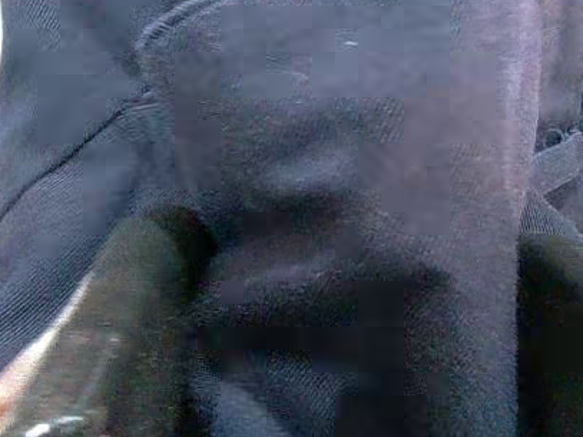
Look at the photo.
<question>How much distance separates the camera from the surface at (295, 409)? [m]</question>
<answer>0.084 metres</answer>
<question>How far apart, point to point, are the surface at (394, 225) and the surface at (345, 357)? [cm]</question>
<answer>2.0 centimetres</answer>
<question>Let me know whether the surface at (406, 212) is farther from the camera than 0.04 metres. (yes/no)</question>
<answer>yes</answer>
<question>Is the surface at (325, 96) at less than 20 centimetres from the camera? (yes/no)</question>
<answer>yes</answer>
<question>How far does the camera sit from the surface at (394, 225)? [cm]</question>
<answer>7.6 centimetres</answer>
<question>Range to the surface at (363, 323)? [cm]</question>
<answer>7.9 centimetres</answer>
